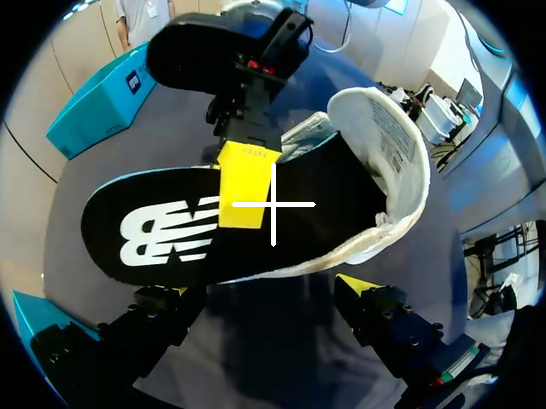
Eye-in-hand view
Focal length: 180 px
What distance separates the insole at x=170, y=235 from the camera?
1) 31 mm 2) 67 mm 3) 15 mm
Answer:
2
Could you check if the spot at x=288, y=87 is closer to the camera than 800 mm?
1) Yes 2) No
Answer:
1
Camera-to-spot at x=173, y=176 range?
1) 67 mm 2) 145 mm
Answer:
1
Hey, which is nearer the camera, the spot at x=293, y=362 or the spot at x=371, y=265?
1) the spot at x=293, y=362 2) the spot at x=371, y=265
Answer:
1
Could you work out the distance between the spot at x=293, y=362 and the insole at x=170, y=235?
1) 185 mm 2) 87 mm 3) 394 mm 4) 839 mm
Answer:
1
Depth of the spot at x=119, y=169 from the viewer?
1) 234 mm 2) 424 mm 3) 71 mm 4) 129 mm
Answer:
1
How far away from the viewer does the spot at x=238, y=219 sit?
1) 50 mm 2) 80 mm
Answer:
2
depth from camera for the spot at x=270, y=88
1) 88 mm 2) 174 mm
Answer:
1
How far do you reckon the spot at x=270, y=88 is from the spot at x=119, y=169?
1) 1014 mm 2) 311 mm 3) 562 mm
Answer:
2
